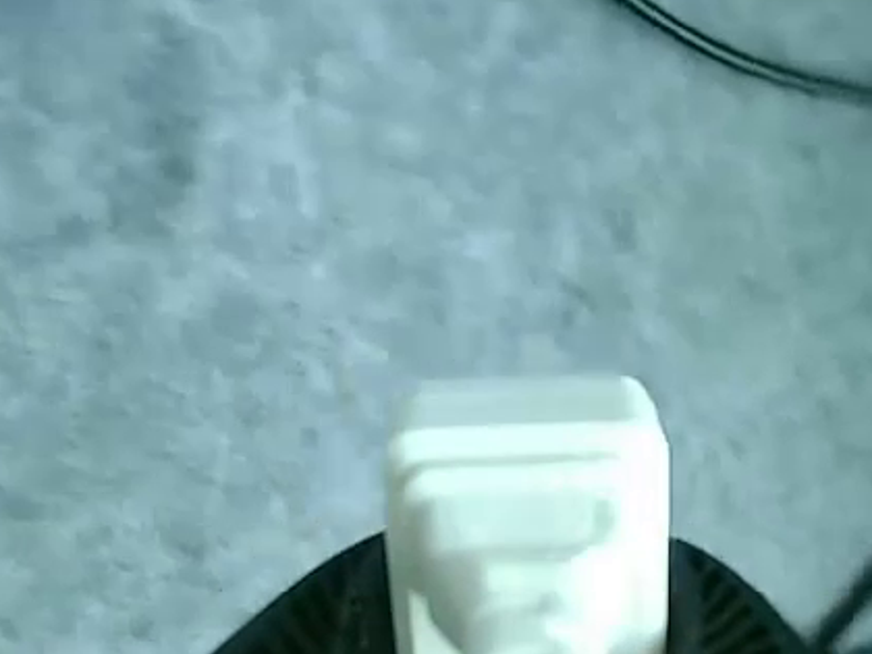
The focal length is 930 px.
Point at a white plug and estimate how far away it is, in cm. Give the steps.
Position in the image: (526, 484)
Endpoints: (393, 595), (667, 595)
Size in pixels = 667 - 393 = 274 px
Real size: about 3.2 cm
Distance = focal length * real size / size in pixels = 930 * 3.2 / 274 = 10.9 cm
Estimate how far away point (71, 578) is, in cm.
20.0
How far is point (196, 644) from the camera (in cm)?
21.2
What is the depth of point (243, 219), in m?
0.180
